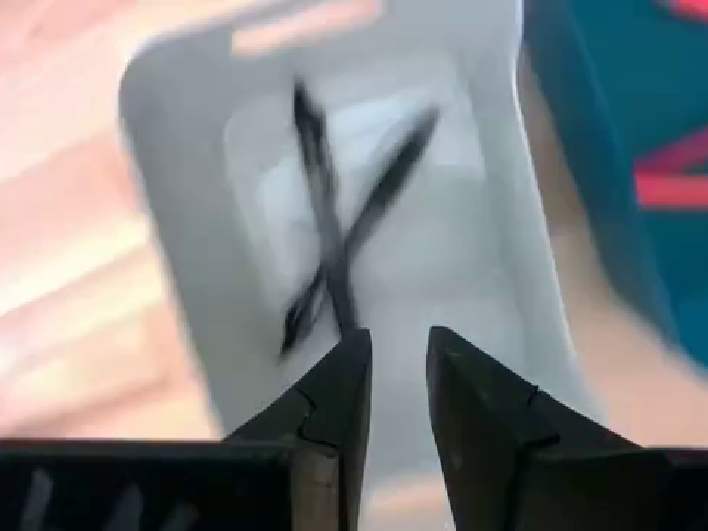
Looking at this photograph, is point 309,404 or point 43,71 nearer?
point 309,404

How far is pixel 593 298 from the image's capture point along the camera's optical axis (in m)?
0.237

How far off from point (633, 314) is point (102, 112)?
28.6cm

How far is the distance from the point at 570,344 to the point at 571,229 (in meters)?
0.058

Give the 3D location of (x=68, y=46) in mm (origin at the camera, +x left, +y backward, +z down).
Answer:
(142, -237, -109)

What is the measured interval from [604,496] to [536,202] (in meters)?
0.201

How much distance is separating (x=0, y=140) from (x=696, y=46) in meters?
0.342

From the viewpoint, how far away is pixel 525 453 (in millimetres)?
60

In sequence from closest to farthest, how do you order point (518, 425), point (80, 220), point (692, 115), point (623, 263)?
point (518, 425), point (623, 263), point (692, 115), point (80, 220)

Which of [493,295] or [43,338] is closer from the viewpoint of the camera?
[493,295]

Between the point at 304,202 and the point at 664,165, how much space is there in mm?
172

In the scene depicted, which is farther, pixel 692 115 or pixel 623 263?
pixel 692 115

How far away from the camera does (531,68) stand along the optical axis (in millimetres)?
221

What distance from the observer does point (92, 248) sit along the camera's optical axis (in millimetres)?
251

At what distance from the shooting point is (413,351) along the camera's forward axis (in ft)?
0.801

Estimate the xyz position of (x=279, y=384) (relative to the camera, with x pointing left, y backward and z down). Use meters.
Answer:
(0.038, -0.245, 0.061)

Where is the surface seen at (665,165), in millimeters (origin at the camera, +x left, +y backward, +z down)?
(-147, -223, -47)

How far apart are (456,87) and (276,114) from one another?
0.285 ft

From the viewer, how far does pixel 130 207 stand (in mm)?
247

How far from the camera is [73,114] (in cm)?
24.1

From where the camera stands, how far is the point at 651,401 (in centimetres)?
24.3

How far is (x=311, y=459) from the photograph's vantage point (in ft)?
0.114

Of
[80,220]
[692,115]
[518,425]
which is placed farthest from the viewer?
[80,220]
